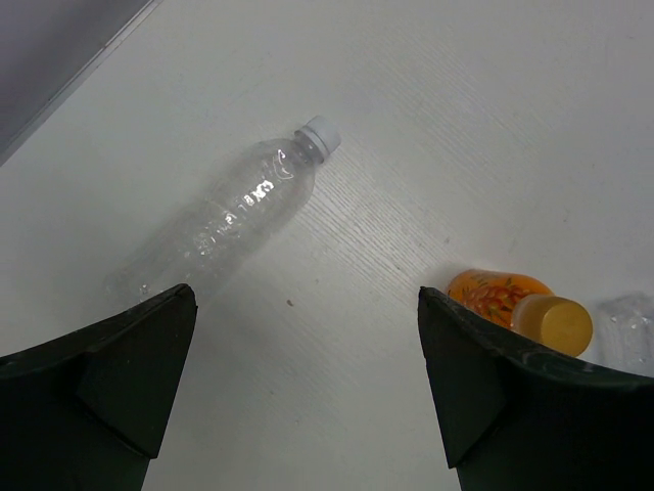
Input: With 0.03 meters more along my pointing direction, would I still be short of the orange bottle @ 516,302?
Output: yes
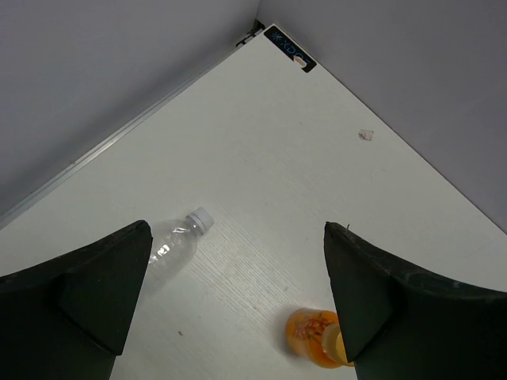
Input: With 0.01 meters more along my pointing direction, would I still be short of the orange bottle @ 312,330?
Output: yes
